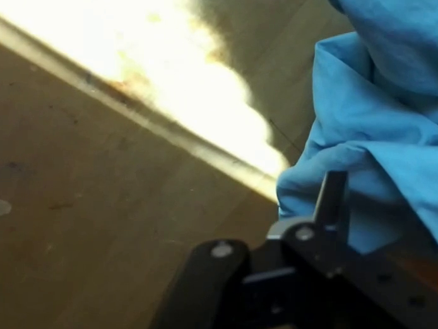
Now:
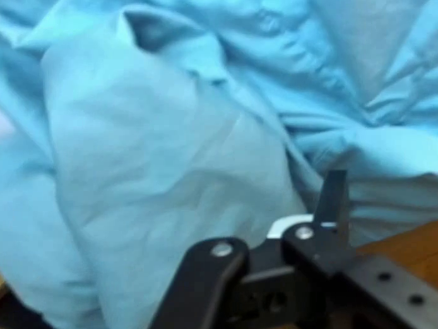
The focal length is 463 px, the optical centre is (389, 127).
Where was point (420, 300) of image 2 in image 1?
on the gripper
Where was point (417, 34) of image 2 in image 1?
hidden
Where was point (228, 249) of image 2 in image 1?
on the gripper
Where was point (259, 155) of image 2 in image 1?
out of view
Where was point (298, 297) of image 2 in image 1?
on the gripper
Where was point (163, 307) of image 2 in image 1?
on the gripper
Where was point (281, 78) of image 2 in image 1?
out of view
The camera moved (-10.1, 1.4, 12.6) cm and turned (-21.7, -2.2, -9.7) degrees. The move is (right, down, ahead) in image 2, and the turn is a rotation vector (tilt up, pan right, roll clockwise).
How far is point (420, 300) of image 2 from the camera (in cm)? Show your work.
Match in image 1: it moves with the camera, so can't triangulate
Estimated depth ≈ 8.4 cm
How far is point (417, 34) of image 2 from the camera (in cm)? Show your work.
Match in image 1: hidden, so can't triangulate
Estimated depth ≈ 24.4 cm
